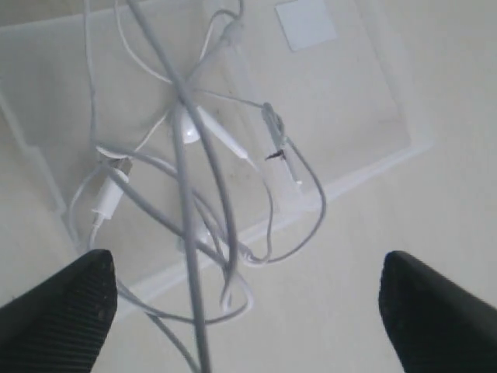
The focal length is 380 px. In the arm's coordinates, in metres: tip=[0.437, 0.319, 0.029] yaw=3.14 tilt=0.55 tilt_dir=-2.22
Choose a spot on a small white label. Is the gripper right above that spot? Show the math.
Small white label: at (305, 21)
Where the gripper would land: (204, 254)
Gap right in the image ≈ 0.055 m
Gap up in the image ≈ 0.120 m
Image right, in the arm's axes = (cos(yaw), sin(yaw)) = (cos(3.14), sin(3.14)) = (-1.000, 0.002)
Image up, in the arm's axes = (-sin(yaw), cos(yaw)) = (-0.002, -1.000)
Move = gap right * image right + gap up * image up = 0.055 * (-1.000, 0.002) + 0.120 * (-0.002, -1.000) = (-0.055, -0.120) m
Goal = tip + move = (0.437, 0.319) + (-0.055, -0.120) = (0.382, 0.199) m
Distance to move = sqrt((-0.055)^2 + (-0.120)^2) = 0.132 m
Lined up (within 0.02 m)? 0.132 >= 0.02, so no
